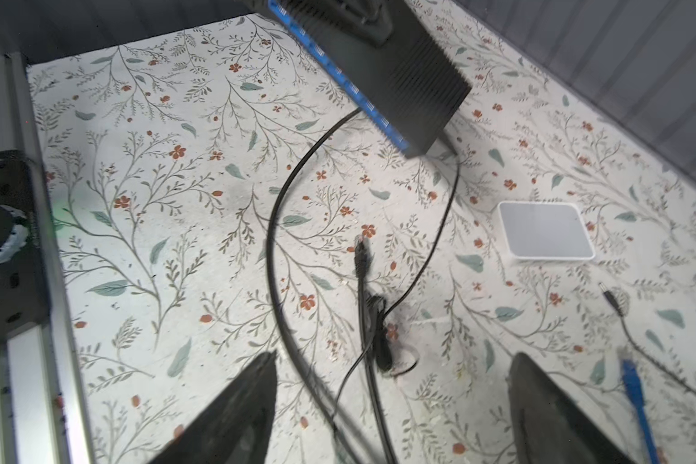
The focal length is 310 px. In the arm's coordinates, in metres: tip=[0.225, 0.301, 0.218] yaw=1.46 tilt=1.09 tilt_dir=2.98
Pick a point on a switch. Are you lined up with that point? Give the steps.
Switch: at (422, 85)
Where the gripper would land if lowered straight down: (366, 408)
Error right in the picture: about 0.024 m
Error up in the picture: about 0.166 m
Picture right, in the arm's axes = (cos(yaw), sin(yaw)) = (cos(1.46), sin(1.46)) = (0.111, 0.994)
Picture up, in the arm's axes = (-sin(yaw), cos(yaw)) = (-0.994, 0.111)
Move = error right * picture right + error up * picture up = 0.024 * (0.111, 0.994) + 0.166 * (-0.994, 0.111) = (-0.162, 0.042) m
Goal = tip + move = (0.225, 0.301) + (-0.162, 0.042) = (0.063, 0.343) m
Length of the move = sqrt((-0.162)^2 + 0.042^2) = 0.167 m
Lined up (within 0.02 m)? 0.167 >= 0.02, so no
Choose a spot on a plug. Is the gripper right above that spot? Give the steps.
Plug: at (360, 249)
Where the gripper would land if lowered straight down: (366, 408)
Error right in the picture: about -0.013 m
Error up in the picture: about 0.134 m
Picture right, in the arm's axes = (cos(yaw), sin(yaw)) = (cos(1.46), sin(1.46)) = (0.111, 0.994)
Picture up, in the arm's axes = (-sin(yaw), cos(yaw)) = (-0.994, 0.111)
Move = error right * picture right + error up * picture up = -0.013 * (0.111, 0.994) + 0.134 * (-0.994, 0.111) = (-0.135, 0.002) m
Goal = tip + move = (0.225, 0.301) + (-0.135, 0.002) = (0.090, 0.303) m
Length of the move = sqrt((-0.135)^2 + 0.002^2) = 0.135 m
Lined up (within 0.02 m)? 0.135 >= 0.02, so no
